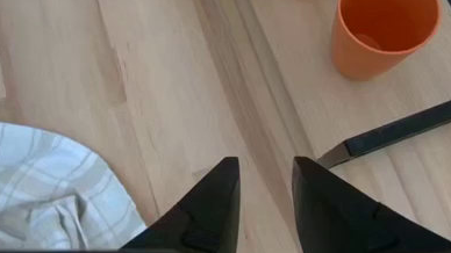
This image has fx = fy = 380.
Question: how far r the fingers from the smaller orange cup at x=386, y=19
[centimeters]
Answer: Distance from the fingertips to the smaller orange cup at x=386, y=19: 29.5 cm.

